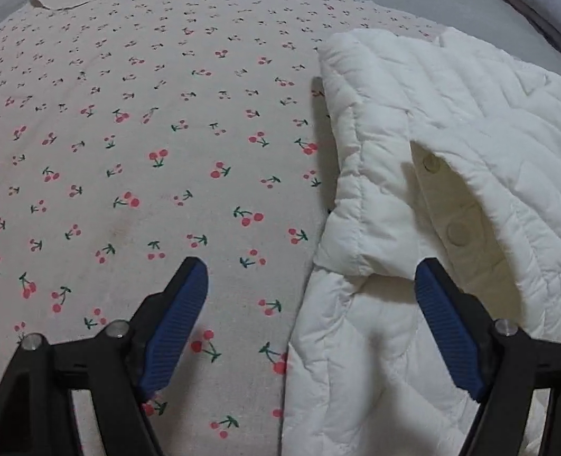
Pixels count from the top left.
Which object has the greater depth, the spot at pixel (84, 157) or the spot at pixel (146, 316)?
The farther one is the spot at pixel (84, 157).
depth from camera for the spot at pixel (373, 151)
Somewhere near 14.6 centimeters.
distance camera the spot at pixel (315, 173)
Estimated at 19.7 centimeters.
Let me know the depth of the spot at pixel (113, 355).
6.7 centimeters or so.
